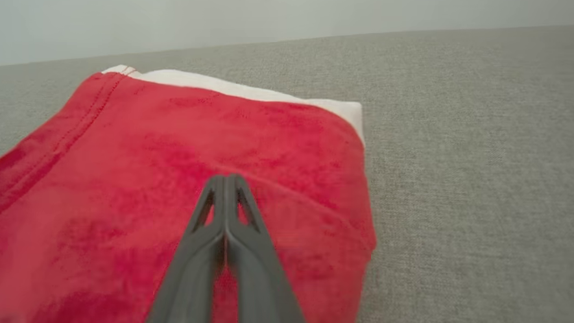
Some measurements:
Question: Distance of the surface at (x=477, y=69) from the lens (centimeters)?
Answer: 26.1 cm

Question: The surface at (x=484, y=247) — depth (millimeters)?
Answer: 150 mm

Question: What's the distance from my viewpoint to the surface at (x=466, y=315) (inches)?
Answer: 5.1 in

